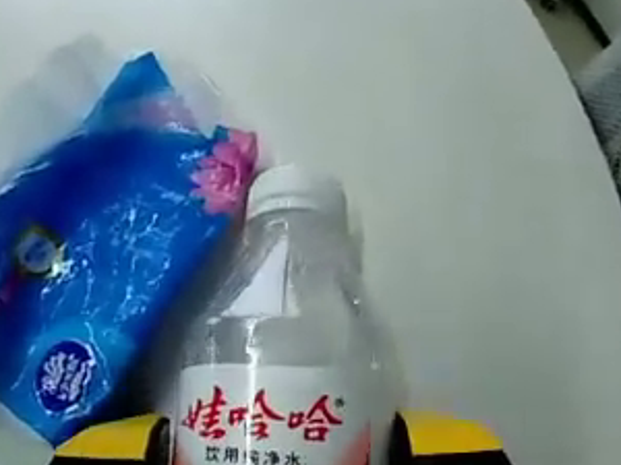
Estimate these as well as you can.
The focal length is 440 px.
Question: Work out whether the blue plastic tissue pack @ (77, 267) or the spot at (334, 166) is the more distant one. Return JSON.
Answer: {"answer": "spot at (334, 166)"}

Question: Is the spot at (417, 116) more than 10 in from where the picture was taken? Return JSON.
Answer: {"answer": false}

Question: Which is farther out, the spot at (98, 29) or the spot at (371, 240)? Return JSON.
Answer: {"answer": "spot at (98, 29)"}

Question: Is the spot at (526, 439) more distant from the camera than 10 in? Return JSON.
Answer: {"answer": false}

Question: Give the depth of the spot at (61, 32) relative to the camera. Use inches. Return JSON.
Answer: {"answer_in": 8.9}

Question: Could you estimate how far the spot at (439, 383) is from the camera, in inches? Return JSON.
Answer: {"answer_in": 5.7}

